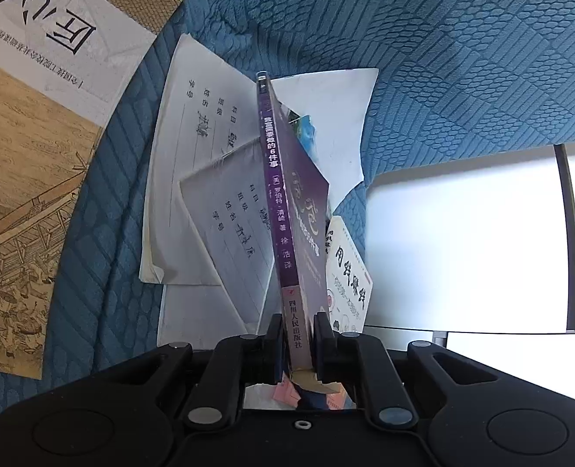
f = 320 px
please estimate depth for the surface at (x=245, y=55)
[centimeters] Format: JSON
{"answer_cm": 26.3}
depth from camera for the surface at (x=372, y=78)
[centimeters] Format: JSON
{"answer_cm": 36.4}
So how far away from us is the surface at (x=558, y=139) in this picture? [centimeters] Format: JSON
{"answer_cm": 33.9}
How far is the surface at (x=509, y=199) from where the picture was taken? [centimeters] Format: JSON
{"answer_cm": 46.8}
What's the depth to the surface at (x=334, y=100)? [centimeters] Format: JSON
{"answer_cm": 35.6}
